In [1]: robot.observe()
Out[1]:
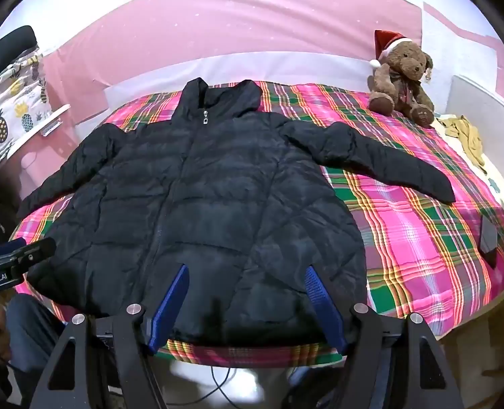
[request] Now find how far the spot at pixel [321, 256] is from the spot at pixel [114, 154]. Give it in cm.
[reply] 47.6
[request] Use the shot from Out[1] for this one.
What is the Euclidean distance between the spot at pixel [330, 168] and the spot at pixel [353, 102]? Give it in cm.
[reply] 55.4
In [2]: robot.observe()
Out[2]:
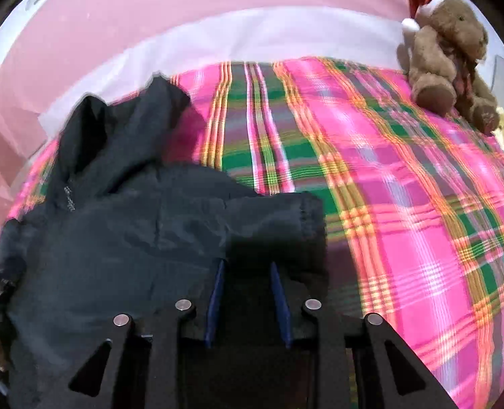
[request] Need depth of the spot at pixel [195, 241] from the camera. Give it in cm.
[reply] 12.1
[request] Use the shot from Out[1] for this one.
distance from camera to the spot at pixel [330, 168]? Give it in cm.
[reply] 39.1
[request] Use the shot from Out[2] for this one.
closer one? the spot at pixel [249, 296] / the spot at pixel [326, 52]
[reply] spot at pixel [249, 296]
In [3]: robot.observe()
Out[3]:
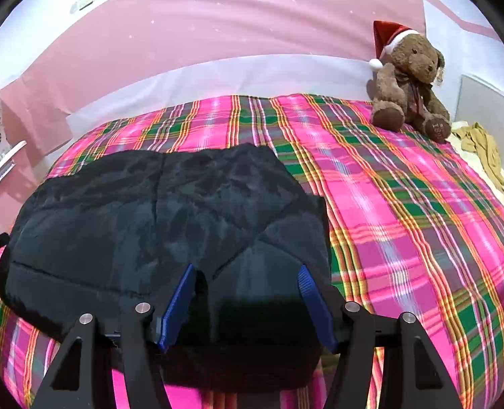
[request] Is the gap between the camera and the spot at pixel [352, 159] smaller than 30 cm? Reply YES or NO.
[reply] NO.
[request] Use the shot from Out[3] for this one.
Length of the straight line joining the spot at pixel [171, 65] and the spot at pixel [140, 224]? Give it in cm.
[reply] 74.1
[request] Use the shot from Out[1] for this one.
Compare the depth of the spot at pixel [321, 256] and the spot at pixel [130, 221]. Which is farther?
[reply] spot at pixel [130, 221]
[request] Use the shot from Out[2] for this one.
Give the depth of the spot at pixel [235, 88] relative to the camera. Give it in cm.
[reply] 37.5
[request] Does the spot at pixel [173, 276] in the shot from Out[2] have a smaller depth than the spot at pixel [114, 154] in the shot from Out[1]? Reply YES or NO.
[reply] YES.
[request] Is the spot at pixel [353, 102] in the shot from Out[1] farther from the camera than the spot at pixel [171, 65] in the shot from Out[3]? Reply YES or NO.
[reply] YES.
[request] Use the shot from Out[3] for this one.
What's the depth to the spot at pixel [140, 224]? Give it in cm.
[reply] 14.5
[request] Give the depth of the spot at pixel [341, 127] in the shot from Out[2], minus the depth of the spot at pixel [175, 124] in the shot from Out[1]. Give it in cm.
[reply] -23.6
